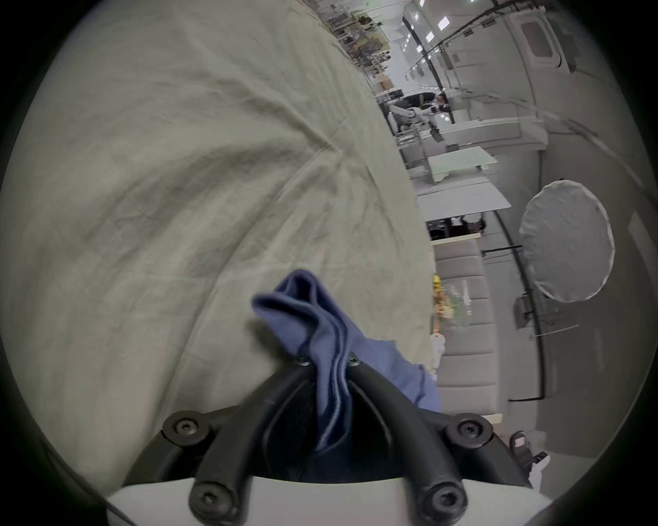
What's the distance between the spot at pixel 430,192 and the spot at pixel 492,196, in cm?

Around 119.7cm, point to point.

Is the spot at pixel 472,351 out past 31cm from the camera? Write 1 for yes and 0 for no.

1

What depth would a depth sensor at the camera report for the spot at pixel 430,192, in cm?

Estimated at 322.2cm.

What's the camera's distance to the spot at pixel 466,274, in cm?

Looks like 101.2cm.

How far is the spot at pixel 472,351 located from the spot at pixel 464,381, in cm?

My estimate is 15.9cm.

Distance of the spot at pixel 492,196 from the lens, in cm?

Roughly 227.6cm from the viewpoint.

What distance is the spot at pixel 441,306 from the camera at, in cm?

The depth is 84.8cm.

